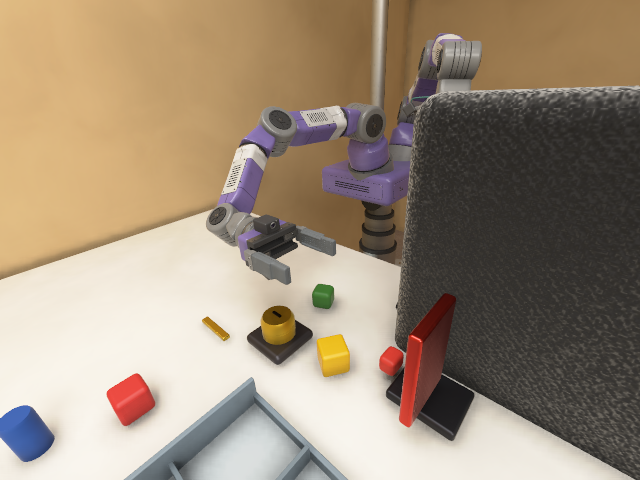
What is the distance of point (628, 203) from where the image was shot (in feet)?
0.94

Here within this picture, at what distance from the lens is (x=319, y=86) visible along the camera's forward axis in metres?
1.61

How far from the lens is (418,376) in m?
0.36

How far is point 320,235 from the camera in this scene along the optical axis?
0.52 meters

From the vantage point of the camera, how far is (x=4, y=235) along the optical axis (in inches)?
34.29

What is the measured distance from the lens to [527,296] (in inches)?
14.93

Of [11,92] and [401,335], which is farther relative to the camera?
[11,92]

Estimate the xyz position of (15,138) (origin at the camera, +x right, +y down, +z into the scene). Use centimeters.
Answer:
(-84.7, -28.2, 83.4)

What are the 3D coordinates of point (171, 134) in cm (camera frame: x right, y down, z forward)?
(-55.9, -39.7, 113.0)

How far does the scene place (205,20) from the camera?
110.9cm

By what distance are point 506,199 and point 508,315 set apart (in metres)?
0.16

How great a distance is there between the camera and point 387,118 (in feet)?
7.15

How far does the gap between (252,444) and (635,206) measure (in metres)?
0.52

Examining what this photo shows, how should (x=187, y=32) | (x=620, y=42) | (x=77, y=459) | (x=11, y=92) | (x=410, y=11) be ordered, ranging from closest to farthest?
1. (x=77, y=459)
2. (x=11, y=92)
3. (x=187, y=32)
4. (x=620, y=42)
5. (x=410, y=11)

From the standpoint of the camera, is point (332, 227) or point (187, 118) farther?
point (332, 227)

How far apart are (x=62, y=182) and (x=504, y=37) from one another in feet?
7.43

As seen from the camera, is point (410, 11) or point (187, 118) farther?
point (410, 11)

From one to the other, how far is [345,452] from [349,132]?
2.543 feet

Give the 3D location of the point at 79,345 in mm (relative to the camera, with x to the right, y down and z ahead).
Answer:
(-498, 219, 621)

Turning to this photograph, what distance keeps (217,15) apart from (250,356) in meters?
1.24

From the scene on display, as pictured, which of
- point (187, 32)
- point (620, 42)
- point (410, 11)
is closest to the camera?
point (187, 32)

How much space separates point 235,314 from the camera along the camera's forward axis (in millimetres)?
684

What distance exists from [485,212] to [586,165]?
105mm
